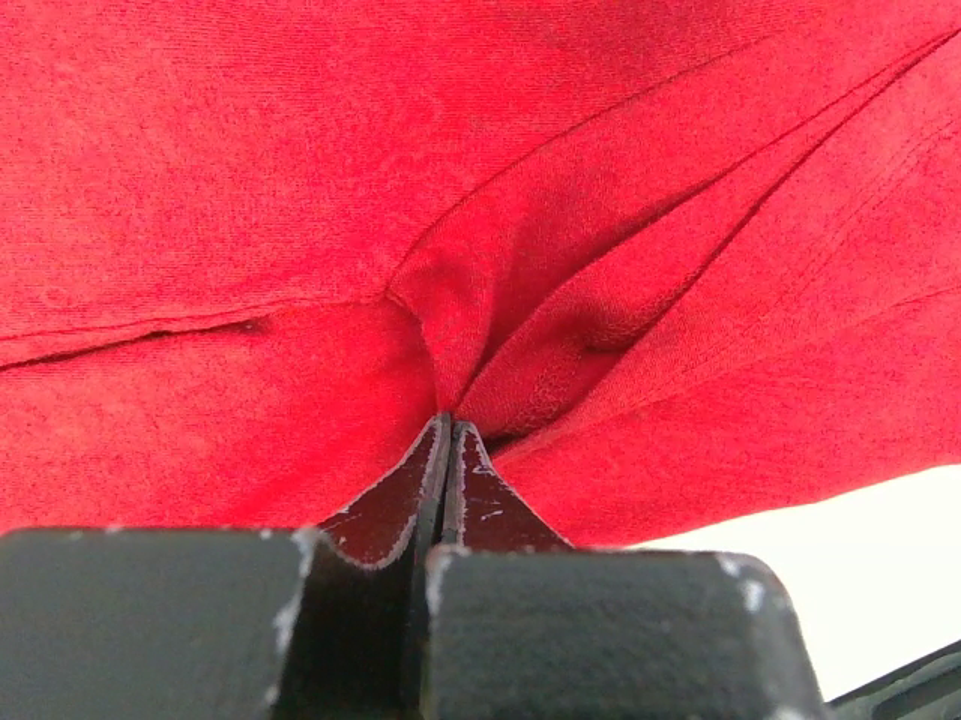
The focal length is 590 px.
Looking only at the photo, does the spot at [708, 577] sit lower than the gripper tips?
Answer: Yes
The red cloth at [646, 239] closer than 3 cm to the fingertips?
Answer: No
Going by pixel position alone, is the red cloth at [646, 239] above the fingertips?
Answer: Yes
